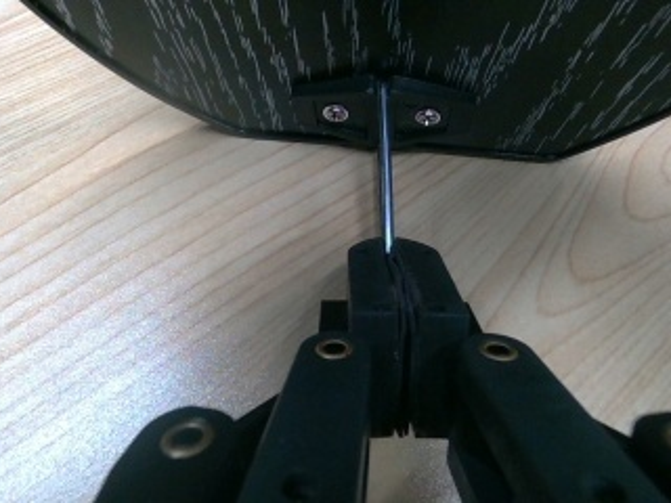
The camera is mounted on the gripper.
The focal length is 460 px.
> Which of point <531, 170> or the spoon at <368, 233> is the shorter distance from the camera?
I can't find the spoon in this picture.
> Give the pixel coordinates of a dark panel.
<424, 63>
